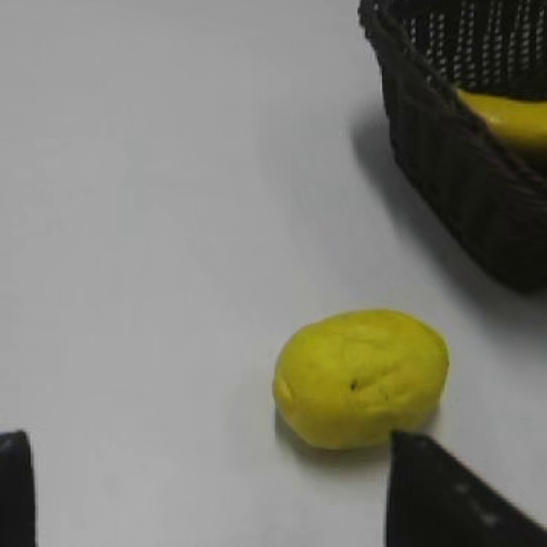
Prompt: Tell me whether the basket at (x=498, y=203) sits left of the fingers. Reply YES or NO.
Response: NO

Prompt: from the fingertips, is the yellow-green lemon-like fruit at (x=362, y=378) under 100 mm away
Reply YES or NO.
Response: NO

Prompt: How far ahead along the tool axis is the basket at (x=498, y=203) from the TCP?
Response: around 254 mm

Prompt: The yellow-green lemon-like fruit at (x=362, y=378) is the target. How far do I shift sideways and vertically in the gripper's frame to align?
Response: right by 68 mm / down by 77 mm

